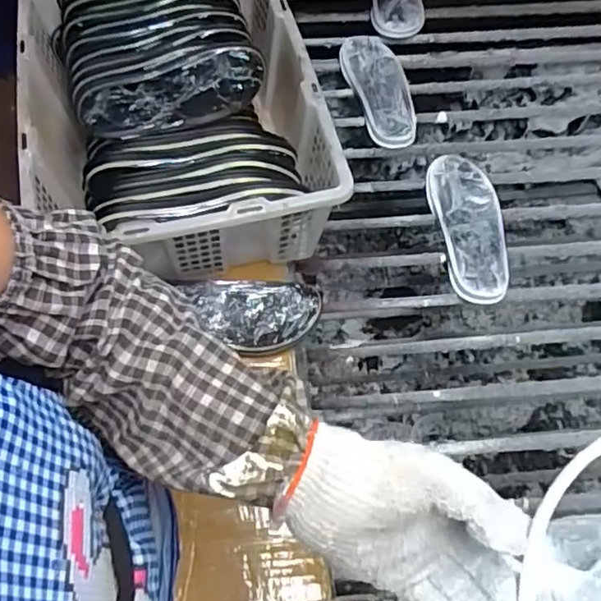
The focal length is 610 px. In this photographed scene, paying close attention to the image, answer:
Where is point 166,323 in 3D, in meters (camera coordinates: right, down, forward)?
(-0.094, 0.015, 0.418)

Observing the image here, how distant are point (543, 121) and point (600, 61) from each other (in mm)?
139

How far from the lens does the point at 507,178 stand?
1.335 meters

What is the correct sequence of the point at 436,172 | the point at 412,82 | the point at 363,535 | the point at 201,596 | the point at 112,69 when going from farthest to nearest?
the point at 412,82, the point at 436,172, the point at 112,69, the point at 201,596, the point at 363,535

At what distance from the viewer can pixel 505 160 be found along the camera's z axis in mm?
1316

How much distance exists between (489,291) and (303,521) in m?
0.530

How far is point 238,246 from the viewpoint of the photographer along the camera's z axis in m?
0.745

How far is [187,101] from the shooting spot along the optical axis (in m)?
0.758

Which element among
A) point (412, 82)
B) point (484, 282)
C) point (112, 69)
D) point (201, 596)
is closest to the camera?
point (201, 596)

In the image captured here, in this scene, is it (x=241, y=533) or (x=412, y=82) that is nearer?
(x=241, y=533)

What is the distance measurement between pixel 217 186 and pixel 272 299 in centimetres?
17.0

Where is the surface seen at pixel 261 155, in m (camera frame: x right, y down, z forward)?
(-0.044, -0.163, 0.669)

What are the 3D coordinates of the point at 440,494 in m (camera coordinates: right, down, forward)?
(0.080, 0.112, 0.369)

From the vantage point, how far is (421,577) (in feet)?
1.365

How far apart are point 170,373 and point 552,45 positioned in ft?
3.622

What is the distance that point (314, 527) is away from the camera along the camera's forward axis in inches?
14.84

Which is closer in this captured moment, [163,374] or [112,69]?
[163,374]

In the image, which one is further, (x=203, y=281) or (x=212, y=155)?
(x=203, y=281)

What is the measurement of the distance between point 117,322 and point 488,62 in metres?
0.990

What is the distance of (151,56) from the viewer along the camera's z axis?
0.731 meters

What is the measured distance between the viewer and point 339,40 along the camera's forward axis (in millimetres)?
1104

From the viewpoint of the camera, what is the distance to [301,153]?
72.7cm

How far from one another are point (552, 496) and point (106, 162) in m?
0.508
